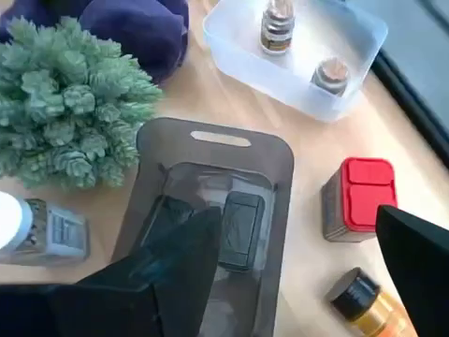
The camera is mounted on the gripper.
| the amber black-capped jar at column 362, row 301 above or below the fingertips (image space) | below |
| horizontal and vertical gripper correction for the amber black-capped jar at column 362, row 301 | right 0.071 meters, down 0.147 meters |
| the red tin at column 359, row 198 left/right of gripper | right |
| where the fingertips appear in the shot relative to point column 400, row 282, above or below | above |
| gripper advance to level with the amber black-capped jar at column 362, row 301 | 0.112 meters |
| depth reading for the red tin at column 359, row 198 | 0.260 meters |
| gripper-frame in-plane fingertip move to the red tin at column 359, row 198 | right 0.066 meters, down 0.059 meters |
